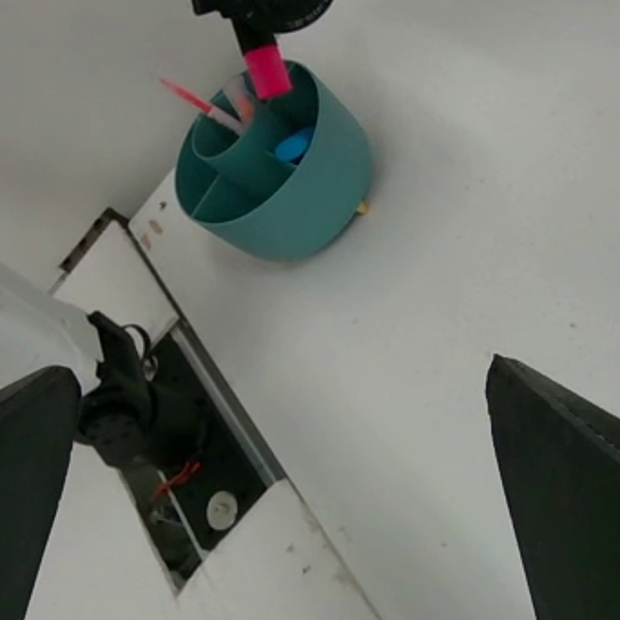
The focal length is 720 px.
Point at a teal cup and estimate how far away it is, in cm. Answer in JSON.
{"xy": [276, 209], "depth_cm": 52.0}
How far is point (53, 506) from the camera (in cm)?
13.6
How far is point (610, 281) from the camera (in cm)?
44.1
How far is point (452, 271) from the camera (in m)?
0.51
